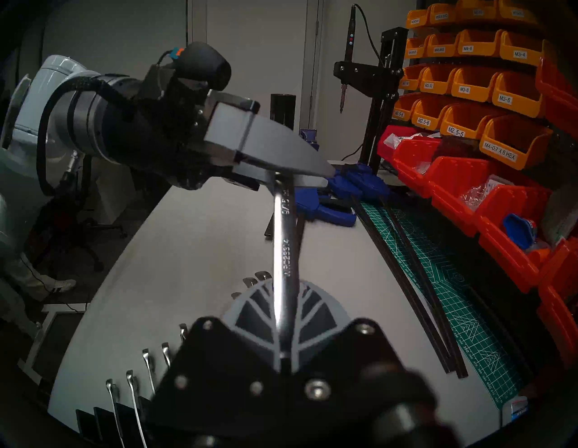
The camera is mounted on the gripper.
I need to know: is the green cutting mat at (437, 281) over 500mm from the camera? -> No.
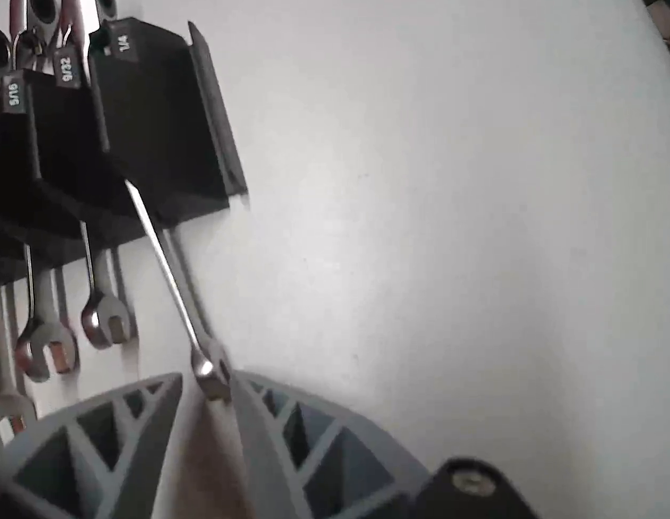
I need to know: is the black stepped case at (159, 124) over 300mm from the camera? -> No.
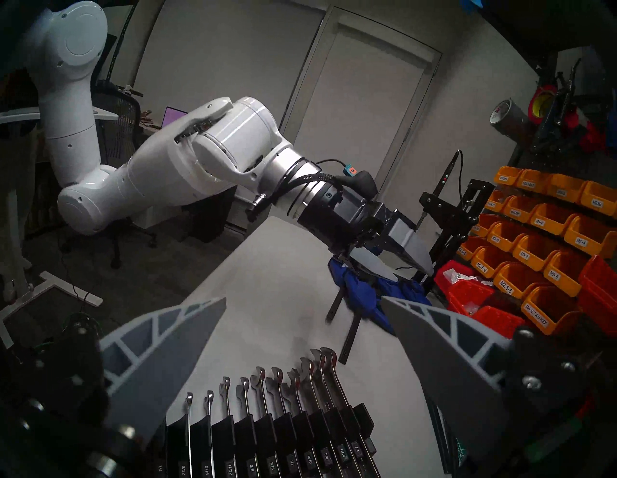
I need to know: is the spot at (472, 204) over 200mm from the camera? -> Yes.
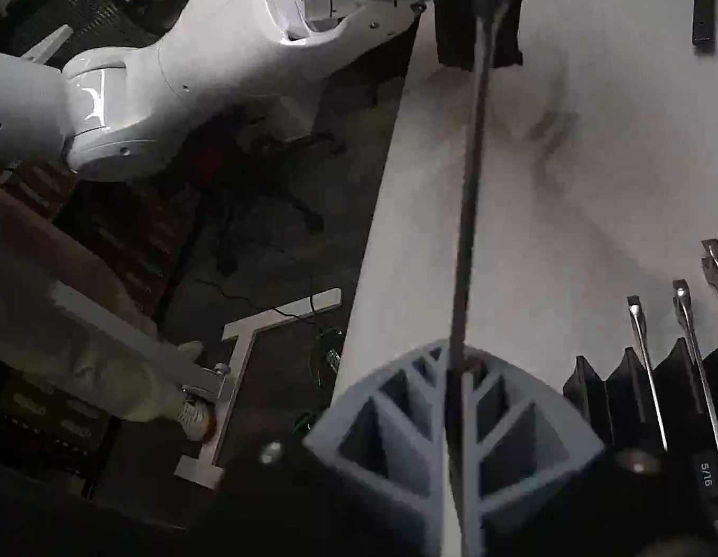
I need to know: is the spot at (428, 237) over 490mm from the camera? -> No.
